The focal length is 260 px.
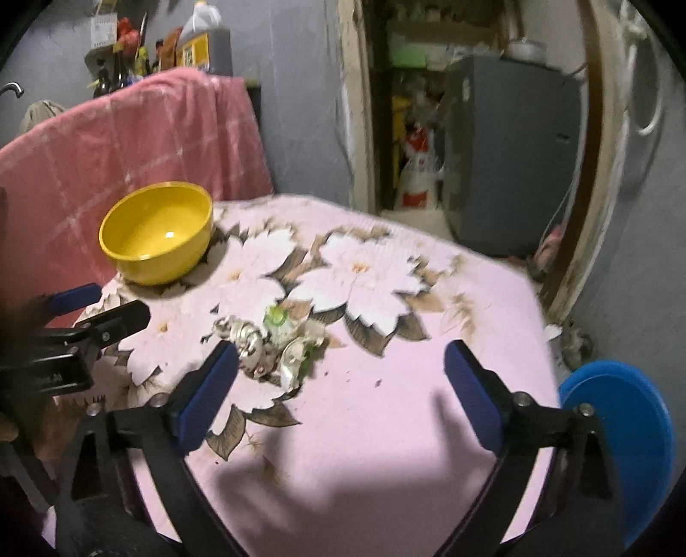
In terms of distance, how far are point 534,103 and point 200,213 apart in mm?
1073

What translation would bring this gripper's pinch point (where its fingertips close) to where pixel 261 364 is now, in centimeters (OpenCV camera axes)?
(-5.3, 2.7, 3.9)

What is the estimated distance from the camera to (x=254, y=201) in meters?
0.385

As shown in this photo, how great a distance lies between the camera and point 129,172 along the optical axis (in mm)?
256

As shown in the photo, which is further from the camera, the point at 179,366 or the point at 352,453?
the point at 179,366

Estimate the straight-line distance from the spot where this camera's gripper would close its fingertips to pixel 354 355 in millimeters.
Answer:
58

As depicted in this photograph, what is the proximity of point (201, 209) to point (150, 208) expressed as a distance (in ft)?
0.270

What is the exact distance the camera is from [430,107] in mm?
1198

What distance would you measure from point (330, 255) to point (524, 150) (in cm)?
95.3

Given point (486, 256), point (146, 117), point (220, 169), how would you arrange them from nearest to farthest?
point (146, 117) < point (220, 169) < point (486, 256)

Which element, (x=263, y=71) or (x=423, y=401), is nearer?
(x=423, y=401)

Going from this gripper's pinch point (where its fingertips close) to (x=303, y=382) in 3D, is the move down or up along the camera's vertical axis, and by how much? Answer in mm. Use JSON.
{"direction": "down", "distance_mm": 40}

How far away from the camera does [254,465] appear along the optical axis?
0.396 ft

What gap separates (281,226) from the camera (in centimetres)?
28.2

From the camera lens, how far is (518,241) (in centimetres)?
94.6

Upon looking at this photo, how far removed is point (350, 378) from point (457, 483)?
0.102m

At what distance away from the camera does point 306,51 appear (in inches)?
17.45

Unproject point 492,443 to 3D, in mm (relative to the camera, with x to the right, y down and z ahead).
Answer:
(51, 56, 62)

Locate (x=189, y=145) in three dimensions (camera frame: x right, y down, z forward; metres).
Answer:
(-0.243, -0.210, 0.346)

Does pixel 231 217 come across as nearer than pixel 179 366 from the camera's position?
No

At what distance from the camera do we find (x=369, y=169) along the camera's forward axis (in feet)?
2.053

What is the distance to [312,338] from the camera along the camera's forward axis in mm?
170

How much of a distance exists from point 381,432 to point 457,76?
3.988 ft

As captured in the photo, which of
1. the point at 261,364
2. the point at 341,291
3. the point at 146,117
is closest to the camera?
the point at 261,364

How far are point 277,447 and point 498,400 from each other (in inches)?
5.06

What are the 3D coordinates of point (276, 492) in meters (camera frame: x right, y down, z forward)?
(-0.035, 0.125, 0.107)

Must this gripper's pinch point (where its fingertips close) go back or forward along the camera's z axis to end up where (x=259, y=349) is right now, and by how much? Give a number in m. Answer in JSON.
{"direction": "forward", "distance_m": 0.036}
